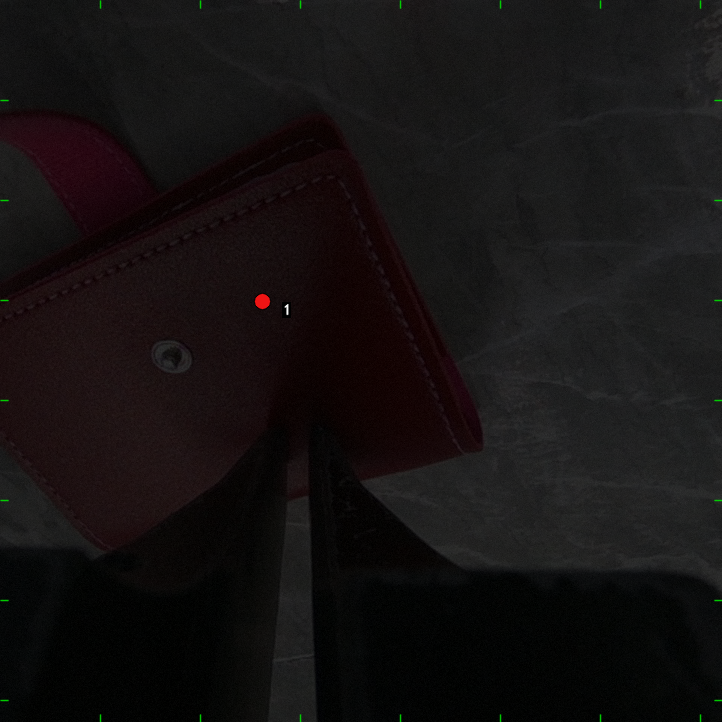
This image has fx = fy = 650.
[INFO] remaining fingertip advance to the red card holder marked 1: 0.009 m
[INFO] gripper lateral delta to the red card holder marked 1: Left 0.006 m
